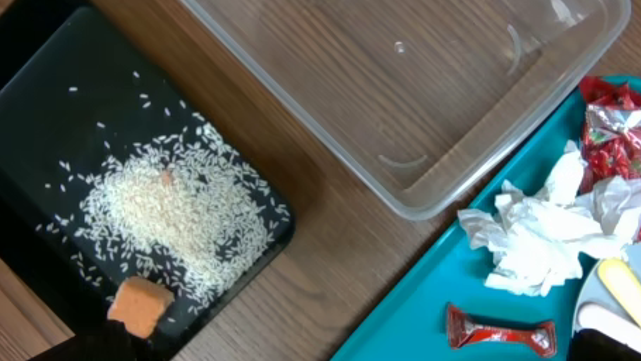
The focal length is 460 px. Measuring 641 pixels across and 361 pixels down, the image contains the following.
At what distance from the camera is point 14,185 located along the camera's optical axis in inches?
15.52

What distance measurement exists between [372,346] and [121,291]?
20.1 cm

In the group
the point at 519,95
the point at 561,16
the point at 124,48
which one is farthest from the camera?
the point at 124,48

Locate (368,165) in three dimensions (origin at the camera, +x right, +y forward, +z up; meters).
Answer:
(0.039, 0.365, 0.012)

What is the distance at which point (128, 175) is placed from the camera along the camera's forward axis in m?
0.381

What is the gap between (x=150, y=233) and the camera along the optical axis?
379 mm

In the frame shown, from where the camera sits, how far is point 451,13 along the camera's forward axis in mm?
354

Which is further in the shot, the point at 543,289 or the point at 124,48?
the point at 124,48

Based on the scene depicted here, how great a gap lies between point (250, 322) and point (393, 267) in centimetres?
12.7

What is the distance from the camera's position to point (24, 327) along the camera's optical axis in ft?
1.318

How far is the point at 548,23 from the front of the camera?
1.048ft

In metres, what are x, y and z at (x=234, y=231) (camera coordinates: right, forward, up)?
(-0.069, 0.375, -0.042)

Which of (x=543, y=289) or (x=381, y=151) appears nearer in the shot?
(x=543, y=289)

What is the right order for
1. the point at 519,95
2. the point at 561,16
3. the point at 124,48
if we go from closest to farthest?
the point at 561,16 < the point at 519,95 < the point at 124,48

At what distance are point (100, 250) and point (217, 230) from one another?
100 millimetres

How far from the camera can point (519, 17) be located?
0.347m

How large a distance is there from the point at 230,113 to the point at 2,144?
0.193 meters

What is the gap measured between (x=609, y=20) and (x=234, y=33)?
0.873 ft

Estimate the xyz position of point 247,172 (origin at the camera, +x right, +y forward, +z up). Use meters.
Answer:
(-0.058, 0.372, 0.006)

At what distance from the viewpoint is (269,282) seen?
378 mm

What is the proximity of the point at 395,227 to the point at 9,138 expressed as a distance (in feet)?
1.071

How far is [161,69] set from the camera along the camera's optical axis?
0.377 metres
